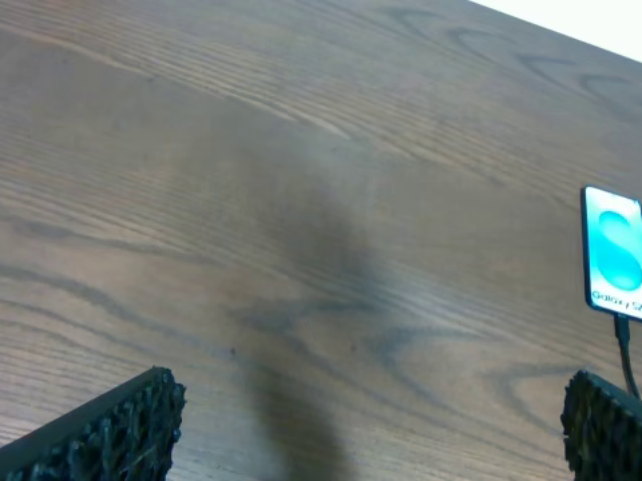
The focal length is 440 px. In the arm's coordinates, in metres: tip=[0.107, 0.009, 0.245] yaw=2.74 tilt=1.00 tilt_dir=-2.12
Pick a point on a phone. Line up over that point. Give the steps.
Phone: at (618, 275)
Going straight down, the gripper lands at: (290, 462)
Offset right in the picture ~ 0.321 m
Offset up in the picture ~ 0.182 m
Picture right, in the arm's axes = (cos(yaw), sin(yaw)) = (cos(2.74), sin(2.74)) = (-0.920, 0.391)
Picture up, in the arm's axes = (-sin(yaw), cos(yaw)) = (-0.391, -0.920)
Move = offset right * picture right + offset up * picture up = 0.321 * (-0.920, 0.391) + 0.182 * (-0.391, -0.920) = (-0.366, -0.042) m
Target = tip + move = (0.107, 0.009) + (-0.366, -0.042) = (-0.259, -0.033) m
Distance to move = sqrt((-0.366)**2 + (-0.042)**2) = 0.368 m
Lined up before the move (within 0.02 m)? 0.368 >= 0.02, so no
